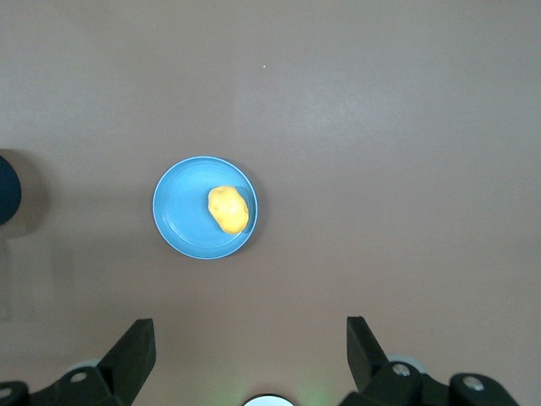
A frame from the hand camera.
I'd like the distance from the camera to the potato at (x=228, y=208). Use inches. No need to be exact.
About 23 inches.
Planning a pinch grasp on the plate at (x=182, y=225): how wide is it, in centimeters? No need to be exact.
Looks like 20 centimeters.
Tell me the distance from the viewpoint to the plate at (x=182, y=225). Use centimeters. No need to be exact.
I'd say 64 centimeters.
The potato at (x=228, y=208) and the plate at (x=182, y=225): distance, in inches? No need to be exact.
5 inches
